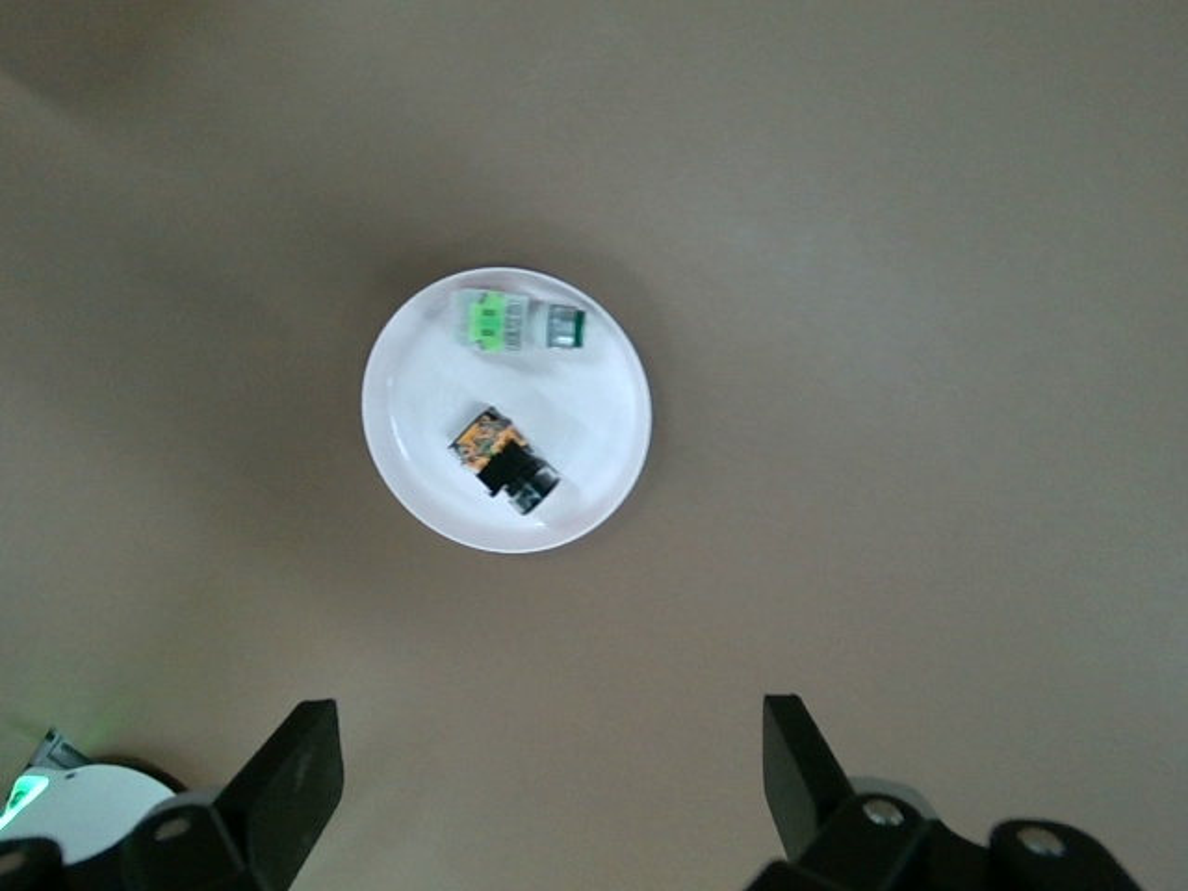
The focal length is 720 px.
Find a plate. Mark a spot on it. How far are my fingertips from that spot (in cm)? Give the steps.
Where the fingertips would meet: pixel (551, 709), depth ≈ 16.4 cm
Plate: pixel (580, 403), depth ≈ 46.0 cm
Ahead = object depth − fingertip depth = 46.0 − 16.4 = 29.6 cm
Right of the fingertips ≈ -0.1 cm
Down from the fingertips ≈ -8.8 cm
Distance = √(ahead² + right² + down²) = √(29.6² + (-0.1)² + (-8.8)²) = 30.9 cm
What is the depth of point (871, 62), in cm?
39.8
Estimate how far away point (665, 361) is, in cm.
45.1
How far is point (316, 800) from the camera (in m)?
0.137
